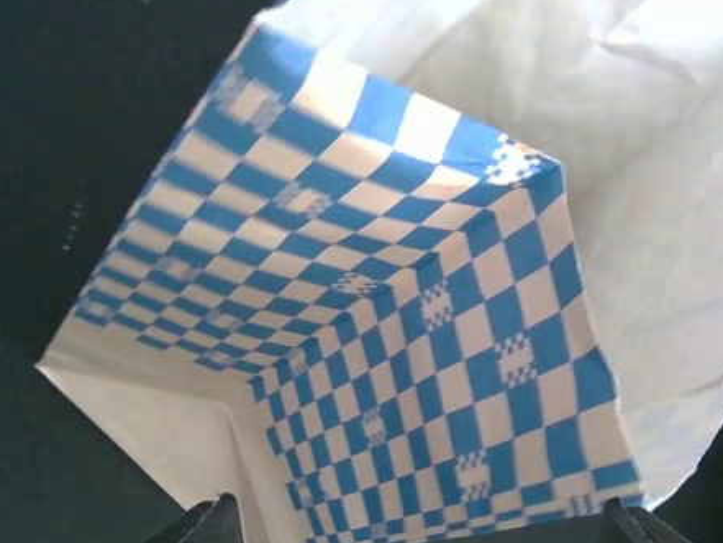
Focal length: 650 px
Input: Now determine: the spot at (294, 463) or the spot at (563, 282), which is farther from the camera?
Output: spot at (294, 463)
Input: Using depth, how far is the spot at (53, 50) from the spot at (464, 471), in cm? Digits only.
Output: 36.7
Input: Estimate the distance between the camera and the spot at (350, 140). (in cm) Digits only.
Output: 13.5
